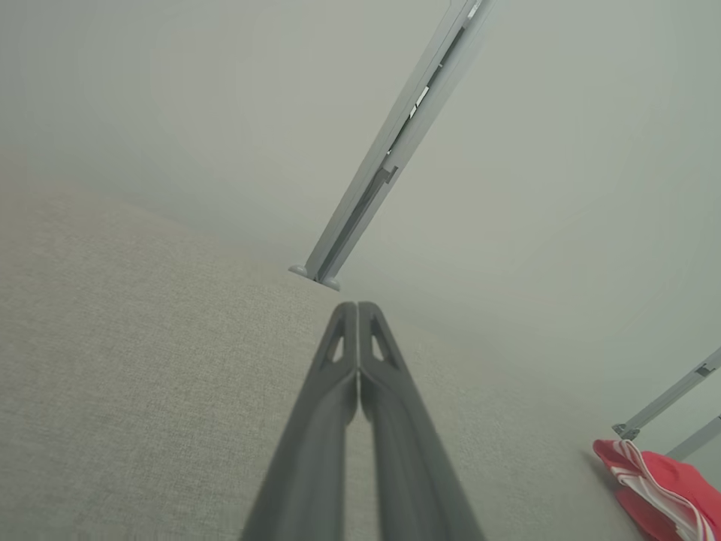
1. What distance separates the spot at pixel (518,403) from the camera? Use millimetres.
It's about 472 millimetres away.
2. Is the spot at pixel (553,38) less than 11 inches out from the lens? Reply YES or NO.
NO.
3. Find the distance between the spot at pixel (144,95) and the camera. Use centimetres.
Approximately 57.7 centimetres.
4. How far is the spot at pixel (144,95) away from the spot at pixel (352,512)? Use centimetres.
Looks like 64.8 centimetres.
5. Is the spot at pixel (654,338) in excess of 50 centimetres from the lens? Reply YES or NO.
YES.
